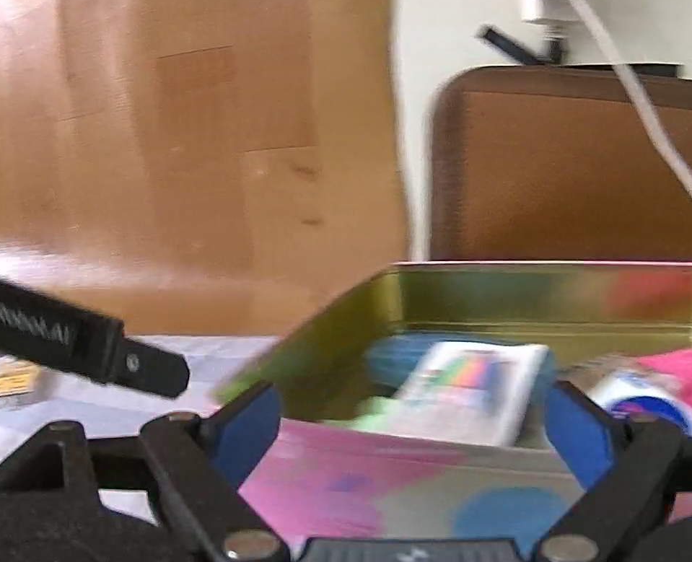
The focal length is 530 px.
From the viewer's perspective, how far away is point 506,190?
0.498 meters

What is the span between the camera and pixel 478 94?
1.574 ft

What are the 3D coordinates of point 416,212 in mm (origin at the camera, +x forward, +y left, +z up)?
(544, -72, 70)

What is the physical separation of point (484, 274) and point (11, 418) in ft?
1.379

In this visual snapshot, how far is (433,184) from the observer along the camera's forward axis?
519mm

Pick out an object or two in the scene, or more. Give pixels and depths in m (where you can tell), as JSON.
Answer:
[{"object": "white cable", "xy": [653, 128]}, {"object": "blue label", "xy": [649, 403]}, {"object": "pink tin", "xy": [422, 486], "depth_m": 0.193}]

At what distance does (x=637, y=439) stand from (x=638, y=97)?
15.21 inches

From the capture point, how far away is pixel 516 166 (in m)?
0.489

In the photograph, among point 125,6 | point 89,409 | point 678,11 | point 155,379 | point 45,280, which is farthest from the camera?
point 45,280

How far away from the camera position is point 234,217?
1.899 feet

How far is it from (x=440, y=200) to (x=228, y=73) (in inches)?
10.33

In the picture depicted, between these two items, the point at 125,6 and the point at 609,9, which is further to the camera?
the point at 125,6

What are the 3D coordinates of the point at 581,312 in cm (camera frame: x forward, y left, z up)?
(44.0, -20.5, -2.8)

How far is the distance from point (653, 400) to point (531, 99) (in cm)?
33.0

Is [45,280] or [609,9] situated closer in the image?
[609,9]

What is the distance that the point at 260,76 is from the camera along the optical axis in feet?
1.744

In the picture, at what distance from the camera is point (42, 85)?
0.579 meters

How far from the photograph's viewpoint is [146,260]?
0.608 metres
